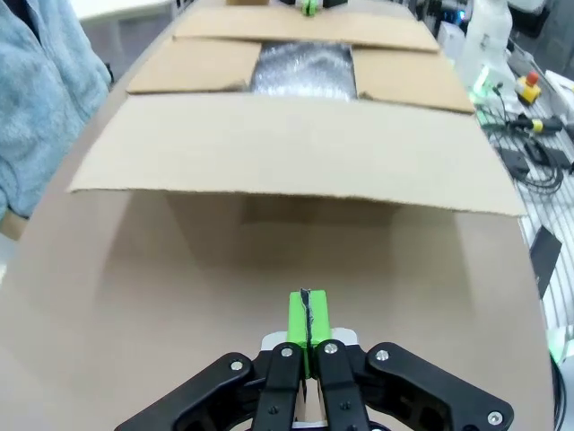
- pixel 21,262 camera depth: 27.7 centimeters.
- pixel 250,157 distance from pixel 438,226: 21.7 centimeters.
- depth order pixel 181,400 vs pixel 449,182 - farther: Pixel 449,182.
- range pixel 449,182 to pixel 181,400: 20.9 centimeters.
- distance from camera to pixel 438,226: 32.2 centimeters.
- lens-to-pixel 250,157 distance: 21.8 centimeters.
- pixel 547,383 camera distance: 22.4 centimeters.
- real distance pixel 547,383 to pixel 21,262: 58.1 centimeters.
